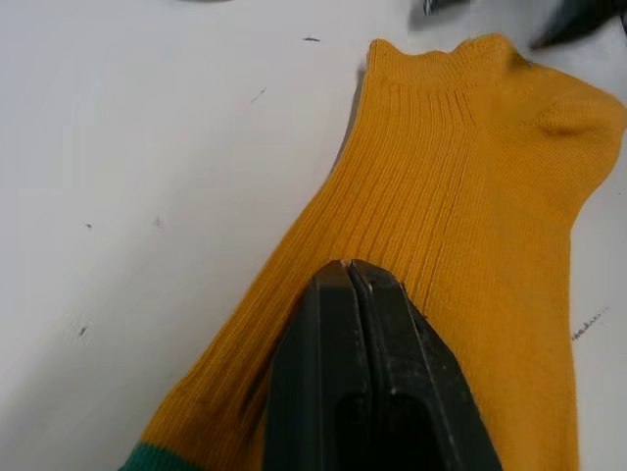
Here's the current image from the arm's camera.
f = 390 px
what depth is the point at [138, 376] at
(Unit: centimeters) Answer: 8.6 centimeters
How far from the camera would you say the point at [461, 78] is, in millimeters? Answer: 154 millimeters
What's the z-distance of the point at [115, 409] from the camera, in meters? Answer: 0.081 meters
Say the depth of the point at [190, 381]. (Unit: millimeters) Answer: 81 millimeters
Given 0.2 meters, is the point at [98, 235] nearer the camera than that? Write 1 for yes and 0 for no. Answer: 1
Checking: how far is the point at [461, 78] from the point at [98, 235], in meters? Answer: 0.142 meters
